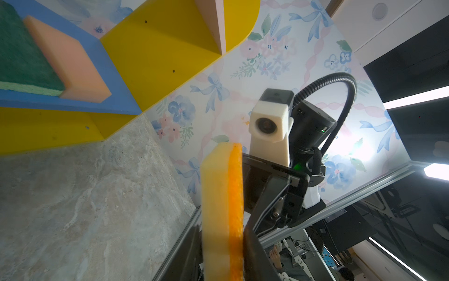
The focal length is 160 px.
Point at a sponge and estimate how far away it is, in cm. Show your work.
Pixel: (226, 218)
Opposite edges: (201, 212), (243, 211)
Size in pixels = √((243 − 201)² + (212 − 211)²) = 42 px
True size ≈ 2.2 cm
Distance from the camera = focal length × true size ÷ size in pixels = 160 × 2.2 ÷ 42 = 8.4 cm
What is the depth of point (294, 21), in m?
0.72
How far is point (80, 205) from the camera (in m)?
0.31
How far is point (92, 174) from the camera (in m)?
0.37
